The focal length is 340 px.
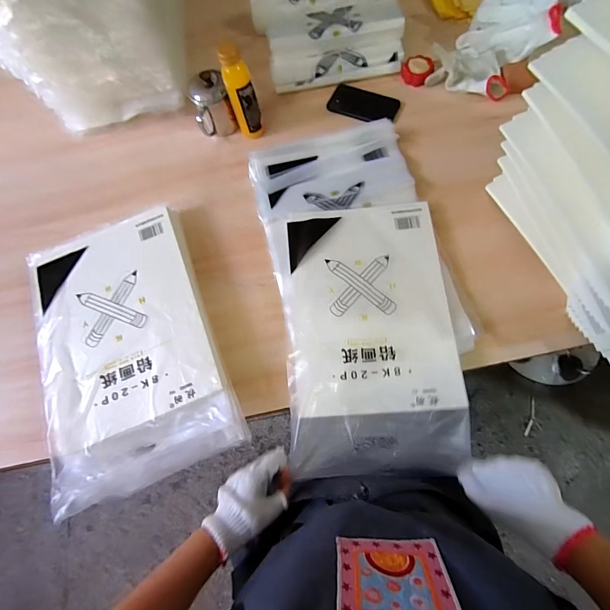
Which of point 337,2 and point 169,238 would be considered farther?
point 337,2

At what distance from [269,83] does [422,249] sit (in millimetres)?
527

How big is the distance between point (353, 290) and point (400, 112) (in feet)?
1.450

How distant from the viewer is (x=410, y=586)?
0.766ft

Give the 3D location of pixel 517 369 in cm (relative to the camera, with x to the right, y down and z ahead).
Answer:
(80.8, 24.6, 126.2)

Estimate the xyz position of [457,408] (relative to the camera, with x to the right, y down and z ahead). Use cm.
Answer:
(22.6, 15.4, 49.4)

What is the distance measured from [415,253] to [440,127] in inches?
12.26

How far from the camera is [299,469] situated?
477mm

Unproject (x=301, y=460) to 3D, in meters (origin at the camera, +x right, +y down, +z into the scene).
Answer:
(-0.004, 0.222, 0.481)

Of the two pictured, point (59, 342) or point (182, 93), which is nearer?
point (59, 342)

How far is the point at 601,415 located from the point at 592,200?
45.19 inches

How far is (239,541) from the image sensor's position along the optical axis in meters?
0.408

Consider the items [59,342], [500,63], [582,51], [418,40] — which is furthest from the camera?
[418,40]

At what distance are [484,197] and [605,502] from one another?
1.105m

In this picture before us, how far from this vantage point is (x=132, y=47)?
26.45 inches

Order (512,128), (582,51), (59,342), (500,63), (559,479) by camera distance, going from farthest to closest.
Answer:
(559,479)
(500,63)
(59,342)
(512,128)
(582,51)

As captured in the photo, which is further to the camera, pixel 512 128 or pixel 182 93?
pixel 182 93

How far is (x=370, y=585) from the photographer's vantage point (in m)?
0.234

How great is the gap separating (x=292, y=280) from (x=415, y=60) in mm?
569

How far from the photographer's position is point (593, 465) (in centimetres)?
109.8

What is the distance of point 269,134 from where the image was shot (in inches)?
29.01

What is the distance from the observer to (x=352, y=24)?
28.18 inches

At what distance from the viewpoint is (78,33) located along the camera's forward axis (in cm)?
65.0
